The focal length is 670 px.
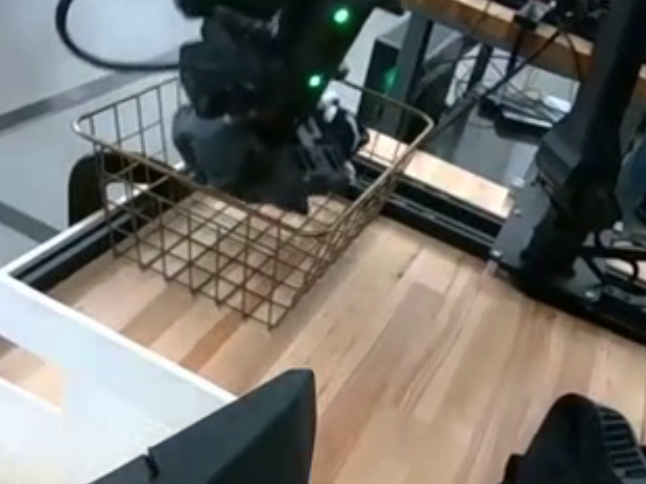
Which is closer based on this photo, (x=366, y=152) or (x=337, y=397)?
(x=337, y=397)

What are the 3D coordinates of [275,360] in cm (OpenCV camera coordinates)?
(-3.8, 9.8, 56.3)

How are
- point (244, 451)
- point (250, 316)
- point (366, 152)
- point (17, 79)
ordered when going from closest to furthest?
point (244, 451)
point (250, 316)
point (366, 152)
point (17, 79)

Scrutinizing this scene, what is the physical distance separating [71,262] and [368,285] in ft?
0.86

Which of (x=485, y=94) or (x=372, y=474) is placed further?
(x=485, y=94)

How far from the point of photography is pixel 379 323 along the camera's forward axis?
630 mm

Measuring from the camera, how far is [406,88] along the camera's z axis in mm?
1924

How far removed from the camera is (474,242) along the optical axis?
0.76 meters

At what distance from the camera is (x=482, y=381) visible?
0.59 meters

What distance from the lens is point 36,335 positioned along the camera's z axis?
266 mm

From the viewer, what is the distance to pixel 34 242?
6.514ft

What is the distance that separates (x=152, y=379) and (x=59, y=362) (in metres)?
0.04

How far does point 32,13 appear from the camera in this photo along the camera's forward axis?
125.75 inches

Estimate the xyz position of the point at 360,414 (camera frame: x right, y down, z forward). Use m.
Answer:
(0.031, 0.138, 0.533)

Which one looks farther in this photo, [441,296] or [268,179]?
[441,296]

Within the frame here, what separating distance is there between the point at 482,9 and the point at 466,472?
1469 millimetres

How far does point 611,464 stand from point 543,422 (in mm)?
68

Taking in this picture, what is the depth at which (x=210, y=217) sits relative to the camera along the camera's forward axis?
0.70 m

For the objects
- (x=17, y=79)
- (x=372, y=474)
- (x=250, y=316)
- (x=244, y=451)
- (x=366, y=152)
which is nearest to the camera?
(x=244, y=451)

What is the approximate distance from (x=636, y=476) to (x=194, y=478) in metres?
0.52

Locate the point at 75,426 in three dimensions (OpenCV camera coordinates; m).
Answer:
(-0.096, 0.074, 0.278)

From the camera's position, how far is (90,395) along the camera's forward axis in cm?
26.7

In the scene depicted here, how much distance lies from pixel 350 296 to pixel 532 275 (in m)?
0.22
